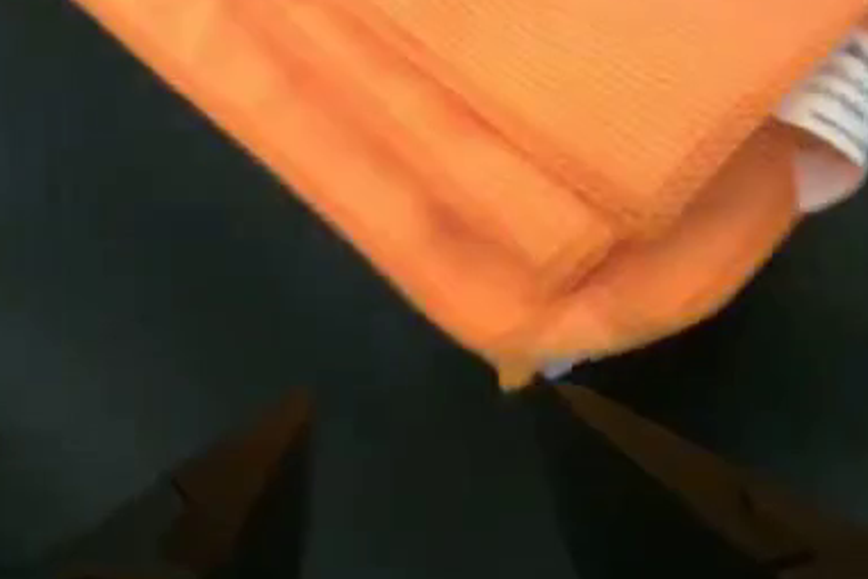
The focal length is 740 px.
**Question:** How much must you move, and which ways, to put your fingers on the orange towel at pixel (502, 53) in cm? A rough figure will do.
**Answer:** Right: 2 cm, up: 5 cm, forward: 6 cm

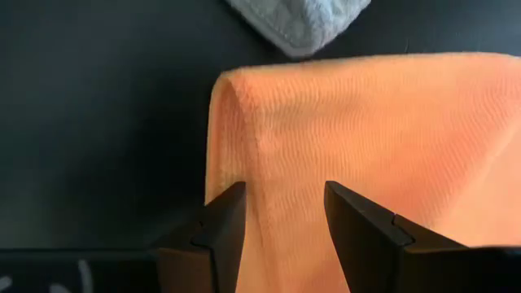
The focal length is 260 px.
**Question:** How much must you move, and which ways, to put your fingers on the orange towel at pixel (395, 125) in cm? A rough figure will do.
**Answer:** Right: 5 cm, up: 2 cm, forward: 3 cm

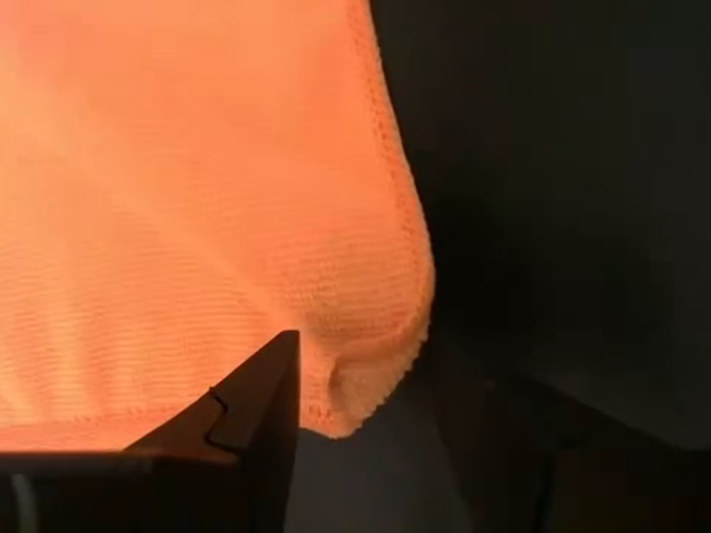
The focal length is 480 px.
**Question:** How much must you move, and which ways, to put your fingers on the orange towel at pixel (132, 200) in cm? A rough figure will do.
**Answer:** Left: 6 cm, up: 3 cm, forward: 3 cm

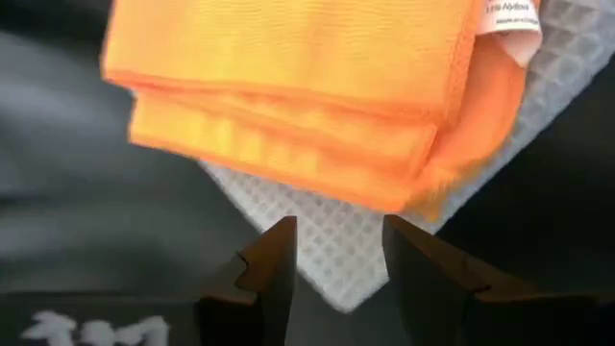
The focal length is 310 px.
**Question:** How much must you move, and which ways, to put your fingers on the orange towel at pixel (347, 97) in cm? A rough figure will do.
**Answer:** Right: 0 cm, up: 4 cm, forward: 3 cm

